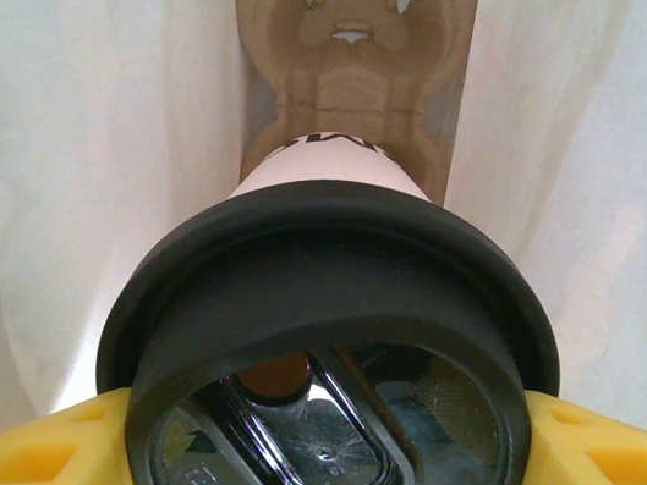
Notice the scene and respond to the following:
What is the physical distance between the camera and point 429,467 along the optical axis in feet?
0.268

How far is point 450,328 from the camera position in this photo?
0.068 m

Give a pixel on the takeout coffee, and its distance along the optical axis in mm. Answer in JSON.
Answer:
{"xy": [327, 276], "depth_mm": 71}

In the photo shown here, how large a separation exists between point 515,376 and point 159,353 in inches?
2.16

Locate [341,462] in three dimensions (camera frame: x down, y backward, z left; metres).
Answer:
(0.039, -0.084, -0.003)

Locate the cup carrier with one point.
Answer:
[357, 69]

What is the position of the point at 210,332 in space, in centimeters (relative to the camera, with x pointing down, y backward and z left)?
(1.3, -6.9, 1.6)

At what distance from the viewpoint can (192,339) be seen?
71 mm

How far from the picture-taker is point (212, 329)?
0.229ft

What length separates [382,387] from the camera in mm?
77

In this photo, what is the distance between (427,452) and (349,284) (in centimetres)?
3.4

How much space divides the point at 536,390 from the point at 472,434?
0.075 ft

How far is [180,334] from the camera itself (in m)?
0.074

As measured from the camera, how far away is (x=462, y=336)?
0.068 m

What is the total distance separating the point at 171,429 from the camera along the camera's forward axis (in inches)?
2.95

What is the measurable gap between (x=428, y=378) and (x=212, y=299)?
36mm
